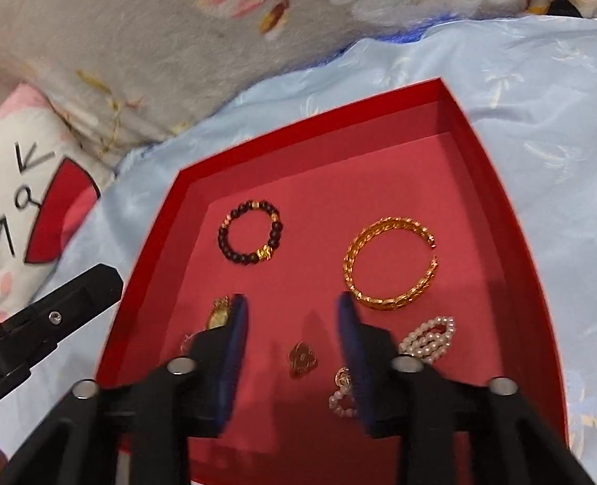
Q1. Find the distance between pixel (299, 434) and the camera.
[A] 9.2 centimetres [B] 5.7 centimetres [C] 24.0 centimetres [D] 14.9 centimetres
A1. D

Q2. How much extra distance from the camera does pixel (20, 241) have compared with pixel (502, 170)?
[A] 29.8 centimetres [B] 19.8 centimetres
A2. B

Q3. Pixel (276, 421) is how far from the camera?
[A] 15.9 centimetres [B] 32.4 centimetres [C] 22.7 centimetres
A3. A

